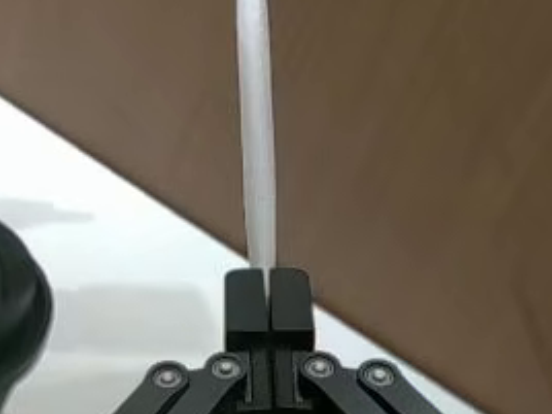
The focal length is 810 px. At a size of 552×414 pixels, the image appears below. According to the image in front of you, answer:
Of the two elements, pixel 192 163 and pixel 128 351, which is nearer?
pixel 128 351

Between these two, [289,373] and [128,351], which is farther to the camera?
[128,351]

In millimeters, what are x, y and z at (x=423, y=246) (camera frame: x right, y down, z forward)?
(85, 22, 488)

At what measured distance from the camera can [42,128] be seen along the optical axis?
1.818ft

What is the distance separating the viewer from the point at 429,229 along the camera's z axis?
0.48 meters

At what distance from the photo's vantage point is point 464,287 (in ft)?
1.60

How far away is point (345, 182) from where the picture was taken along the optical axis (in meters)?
0.49

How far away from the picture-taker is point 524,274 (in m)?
0.47

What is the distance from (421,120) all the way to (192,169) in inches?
6.19

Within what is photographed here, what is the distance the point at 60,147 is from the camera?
0.54 meters

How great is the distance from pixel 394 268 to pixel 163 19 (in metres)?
0.21

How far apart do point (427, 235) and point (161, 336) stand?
0.17m

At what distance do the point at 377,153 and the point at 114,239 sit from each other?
16.4 cm

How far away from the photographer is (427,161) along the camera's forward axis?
467 millimetres

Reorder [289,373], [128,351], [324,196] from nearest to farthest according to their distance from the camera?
[289,373], [128,351], [324,196]

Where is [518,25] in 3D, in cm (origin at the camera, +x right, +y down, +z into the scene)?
(12.5, -9.4, 42.0)

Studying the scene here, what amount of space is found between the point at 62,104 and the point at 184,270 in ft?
0.53

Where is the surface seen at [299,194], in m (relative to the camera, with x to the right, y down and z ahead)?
(0.014, -0.009, 0.508)

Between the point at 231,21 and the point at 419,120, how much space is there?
0.13 meters

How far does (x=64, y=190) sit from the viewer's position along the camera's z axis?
50.5 centimetres

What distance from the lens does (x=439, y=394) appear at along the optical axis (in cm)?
48.9

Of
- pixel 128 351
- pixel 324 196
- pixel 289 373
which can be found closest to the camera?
pixel 289 373

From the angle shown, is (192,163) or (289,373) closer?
(289,373)
